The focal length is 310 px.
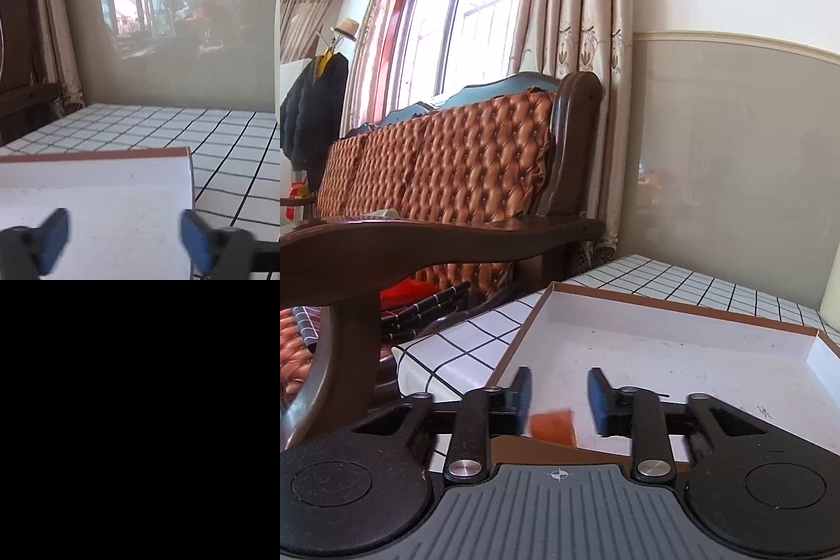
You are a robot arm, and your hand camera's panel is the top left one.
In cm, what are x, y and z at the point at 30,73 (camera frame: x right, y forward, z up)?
(-26.8, 72.7, 16.4)

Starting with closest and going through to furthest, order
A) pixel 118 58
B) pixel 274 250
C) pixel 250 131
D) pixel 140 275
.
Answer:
pixel 274 250
pixel 140 275
pixel 250 131
pixel 118 58

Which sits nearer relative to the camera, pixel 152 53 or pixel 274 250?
pixel 274 250

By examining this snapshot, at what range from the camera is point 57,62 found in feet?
2.480

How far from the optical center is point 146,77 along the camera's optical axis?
0.697 metres

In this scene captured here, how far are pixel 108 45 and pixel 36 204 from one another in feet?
1.599

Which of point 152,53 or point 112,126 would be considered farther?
point 152,53

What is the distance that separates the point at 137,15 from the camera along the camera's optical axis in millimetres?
651

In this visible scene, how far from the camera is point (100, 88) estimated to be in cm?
77.6

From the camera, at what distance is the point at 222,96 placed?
612 millimetres

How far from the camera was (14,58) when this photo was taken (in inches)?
26.62

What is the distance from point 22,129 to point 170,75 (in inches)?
14.10

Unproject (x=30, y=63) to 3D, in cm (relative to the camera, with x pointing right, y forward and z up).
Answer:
(-26.7, 71.9, 18.9)

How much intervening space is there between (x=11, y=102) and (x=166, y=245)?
501mm

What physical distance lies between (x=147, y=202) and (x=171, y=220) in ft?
0.133

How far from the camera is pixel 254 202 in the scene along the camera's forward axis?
296 mm

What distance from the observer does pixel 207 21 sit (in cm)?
57.6

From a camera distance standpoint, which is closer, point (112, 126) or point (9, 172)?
point (9, 172)

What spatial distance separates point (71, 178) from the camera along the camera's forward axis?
14.09 inches

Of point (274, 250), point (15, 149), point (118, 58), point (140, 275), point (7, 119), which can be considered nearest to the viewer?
point (274, 250)

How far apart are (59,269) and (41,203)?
11.7cm

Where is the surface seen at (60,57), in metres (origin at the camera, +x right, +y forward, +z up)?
(-0.195, 0.746, 0.205)

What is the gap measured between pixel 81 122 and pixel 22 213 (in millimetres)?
326
